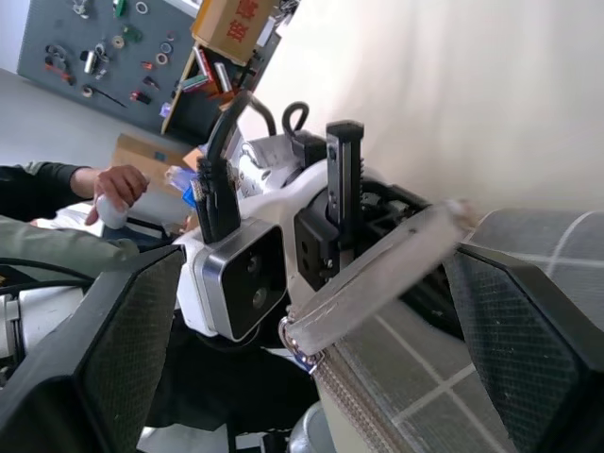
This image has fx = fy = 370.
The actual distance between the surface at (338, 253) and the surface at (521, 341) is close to 100 mm.
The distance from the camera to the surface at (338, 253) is 165 mm.
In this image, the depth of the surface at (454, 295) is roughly 96 mm.
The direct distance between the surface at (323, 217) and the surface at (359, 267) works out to 67 mm.
